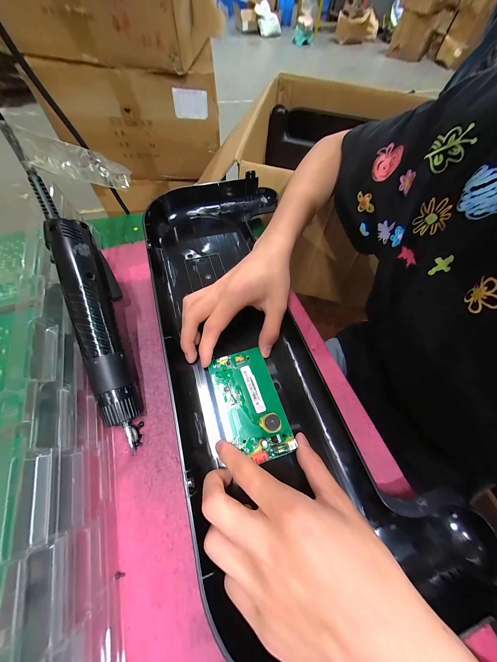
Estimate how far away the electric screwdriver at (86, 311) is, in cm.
20.6
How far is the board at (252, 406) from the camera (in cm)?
21.5
